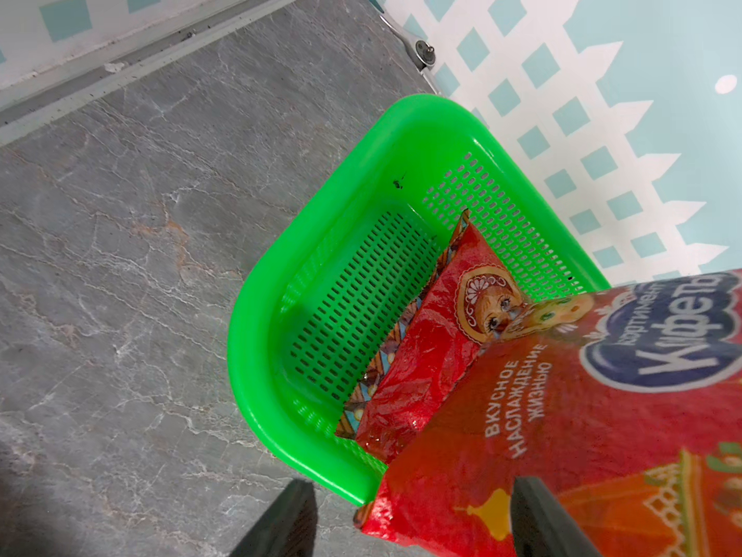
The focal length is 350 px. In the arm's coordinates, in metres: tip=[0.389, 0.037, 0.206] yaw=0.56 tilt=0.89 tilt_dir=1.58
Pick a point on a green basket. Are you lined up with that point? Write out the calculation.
Green basket: at (328, 289)
Spot straight below the gripper: (408, 501)
Error right in the image ~ 0.041 m (measured parallel to the ground, though from here the point appears left of the landing spot)
Error up in the image ~ 0.110 m
Image right, in the arm's axes = (cos(yaw), sin(yaw)) = (cos(0.56), sin(0.56)) = (0.847, 0.531)
Image up, in the arm's axes = (-sin(yaw), cos(yaw)) = (-0.531, 0.847)
Move = error right * image right + error up * image up = 0.041 * (0.847, 0.531) + 0.110 * (-0.531, 0.847) = (-0.024, 0.115) m
New position = tip + move = (0.389, 0.037) + (-0.024, 0.115) = (0.365, 0.152) m
Distance to move = sqrt((-0.024)**2 + 0.115**2) = 0.117 m
Lined up (within 0.02 m)? 0.117 >= 0.02, so no
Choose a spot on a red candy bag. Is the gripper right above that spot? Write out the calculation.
Red candy bag: at (474, 298)
Spot straight below the gripper: (408, 501)
Error right in the image ~ 0.161 m
Error up in the image ~ 0.109 m
Image right, in the arm's axes = (cos(yaw), sin(yaw)) = (cos(0.56), sin(0.56)) = (0.847, 0.531)
Image up, in the arm's axes = (-sin(yaw), cos(yaw)) = (-0.531, 0.847)
Move = error right * image right + error up * image up = 0.161 * (0.847, 0.531) + 0.109 * (-0.531, 0.847) = (0.078, 0.178) m
New position = tip + move = (0.389, 0.037) + (0.078, 0.178) = (0.467, 0.215) m
Distance to move = sqrt(0.078**2 + 0.178**2) = 0.194 m
Lined up (within 0.02 m)? 0.194 >= 0.02, so no
